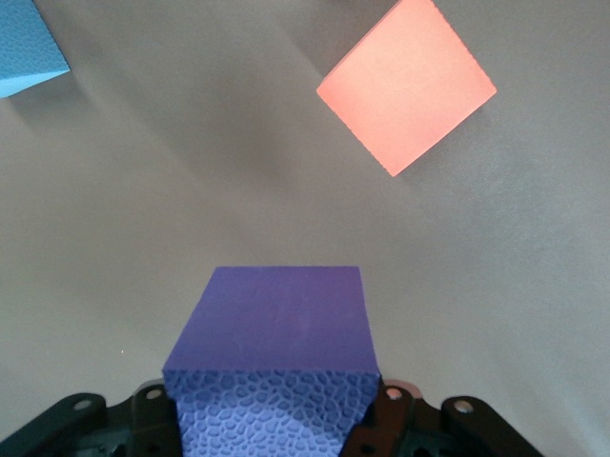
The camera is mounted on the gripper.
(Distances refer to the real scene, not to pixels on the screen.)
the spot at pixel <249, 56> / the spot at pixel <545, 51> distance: 174 mm.
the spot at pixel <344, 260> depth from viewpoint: 295 mm.
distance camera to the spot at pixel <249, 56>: 230 mm.
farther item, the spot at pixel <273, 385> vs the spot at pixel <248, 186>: The spot at pixel <248, 186>.
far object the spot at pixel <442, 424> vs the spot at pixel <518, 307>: The spot at pixel <518, 307>.
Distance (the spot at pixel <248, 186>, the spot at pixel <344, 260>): 95 mm.
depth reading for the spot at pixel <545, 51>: 209 mm.
